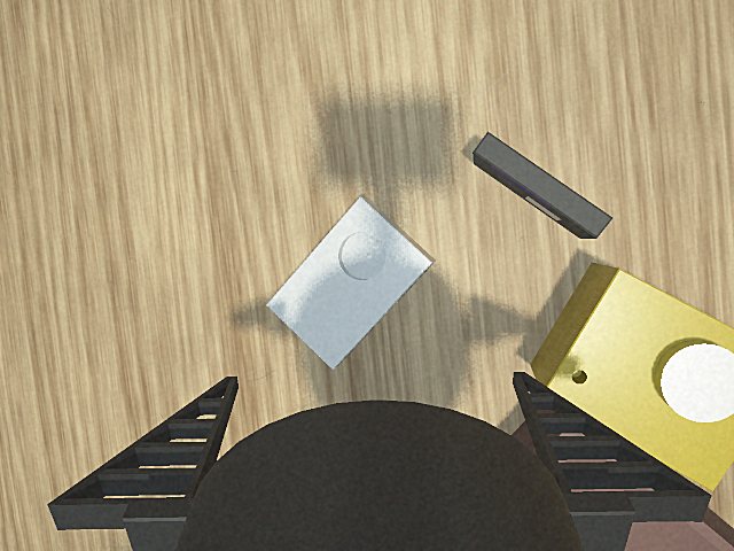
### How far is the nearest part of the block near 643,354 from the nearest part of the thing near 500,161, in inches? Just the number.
0.5

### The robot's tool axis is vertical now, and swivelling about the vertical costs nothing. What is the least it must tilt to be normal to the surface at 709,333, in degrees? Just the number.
0

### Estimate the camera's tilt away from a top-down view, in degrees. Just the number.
12

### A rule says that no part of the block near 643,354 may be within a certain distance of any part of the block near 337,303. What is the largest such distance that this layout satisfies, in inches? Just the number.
2.5

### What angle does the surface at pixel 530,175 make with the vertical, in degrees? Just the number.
90

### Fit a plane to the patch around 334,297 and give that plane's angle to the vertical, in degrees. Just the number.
90

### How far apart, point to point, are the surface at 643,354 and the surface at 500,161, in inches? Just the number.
3.7

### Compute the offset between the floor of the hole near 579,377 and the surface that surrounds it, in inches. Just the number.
0.4

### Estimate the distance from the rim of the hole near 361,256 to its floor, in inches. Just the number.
0.3

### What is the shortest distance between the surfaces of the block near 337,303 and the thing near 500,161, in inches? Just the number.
1.8

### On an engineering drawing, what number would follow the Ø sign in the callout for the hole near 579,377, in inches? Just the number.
0.2

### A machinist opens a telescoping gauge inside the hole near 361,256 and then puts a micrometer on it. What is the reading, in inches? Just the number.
0.9

